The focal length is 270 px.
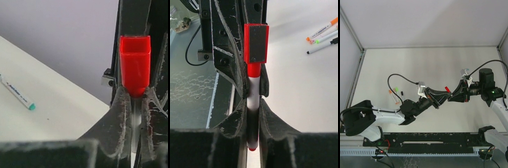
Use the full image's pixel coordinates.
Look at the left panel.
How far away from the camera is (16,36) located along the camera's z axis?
787 millimetres

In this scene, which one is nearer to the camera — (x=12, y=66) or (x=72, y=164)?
(x=72, y=164)

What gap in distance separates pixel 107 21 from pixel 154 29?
0.509m

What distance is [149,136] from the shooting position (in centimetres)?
8.1

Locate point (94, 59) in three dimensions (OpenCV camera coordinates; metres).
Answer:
(0.030, -0.066, 0.719)

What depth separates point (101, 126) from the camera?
0.095 metres

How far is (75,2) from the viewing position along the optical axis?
0.690 meters

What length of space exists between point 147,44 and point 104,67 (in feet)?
1.990

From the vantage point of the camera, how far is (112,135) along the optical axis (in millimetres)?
86

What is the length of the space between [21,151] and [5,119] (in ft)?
1.598

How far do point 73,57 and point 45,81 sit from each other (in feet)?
0.402

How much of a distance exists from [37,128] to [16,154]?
49.1 centimetres

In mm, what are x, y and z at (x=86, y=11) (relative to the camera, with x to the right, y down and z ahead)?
(7, -188, 686)

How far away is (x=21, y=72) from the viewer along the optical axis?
0.646 metres

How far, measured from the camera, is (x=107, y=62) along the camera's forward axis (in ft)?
2.318

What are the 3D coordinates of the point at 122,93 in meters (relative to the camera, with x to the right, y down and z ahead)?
(0.019, 0.005, 0.130)

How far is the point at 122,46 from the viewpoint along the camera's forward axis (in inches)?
4.40

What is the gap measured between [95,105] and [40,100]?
0.442 ft

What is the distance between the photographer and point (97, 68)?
724 millimetres
